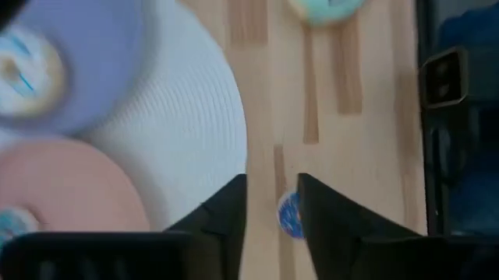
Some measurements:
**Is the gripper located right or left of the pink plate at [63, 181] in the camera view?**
right

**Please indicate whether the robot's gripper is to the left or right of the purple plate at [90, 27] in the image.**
right

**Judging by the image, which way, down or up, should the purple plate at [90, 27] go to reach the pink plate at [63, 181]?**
down

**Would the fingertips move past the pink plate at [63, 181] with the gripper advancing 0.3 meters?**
yes

